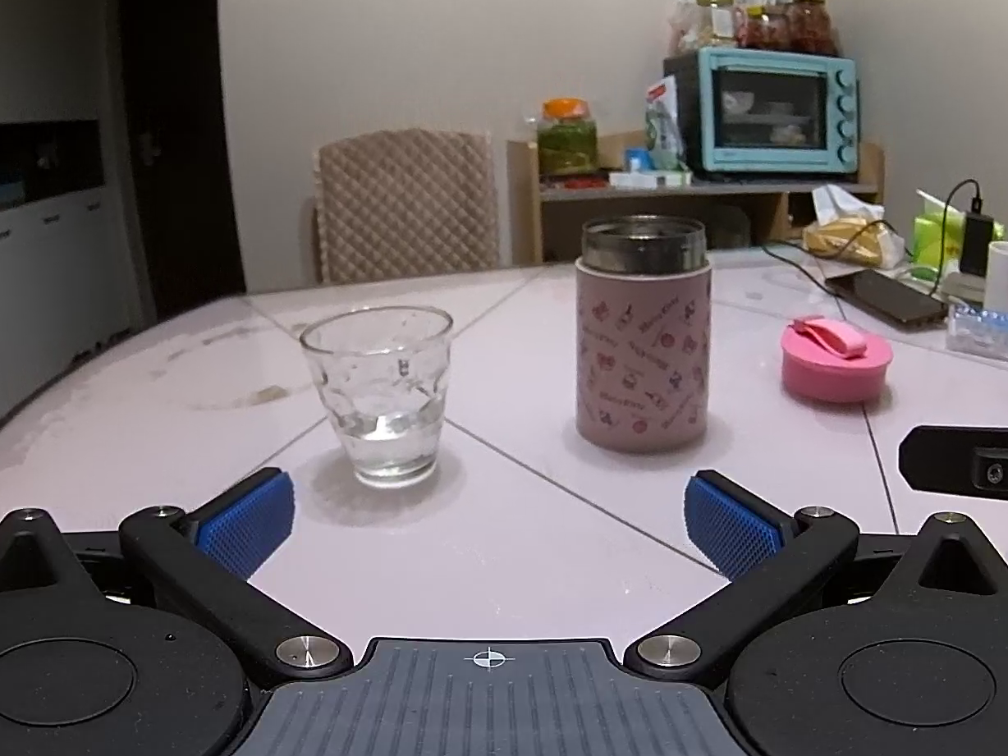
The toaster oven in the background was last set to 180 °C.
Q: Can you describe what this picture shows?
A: A gripper faces a pale table holding a glass, an open pink flask and a pink lid, with a chair and a shelf carrying a light blue toaster oven behind.
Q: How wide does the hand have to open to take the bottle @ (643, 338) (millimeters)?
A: 80 millimeters.
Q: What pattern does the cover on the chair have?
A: A quilted diamond pattern
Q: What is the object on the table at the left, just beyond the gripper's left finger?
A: It is a clear glass with some clear liquid in it.
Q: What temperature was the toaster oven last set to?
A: 180 °C
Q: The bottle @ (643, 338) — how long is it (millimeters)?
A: 147 millimeters.
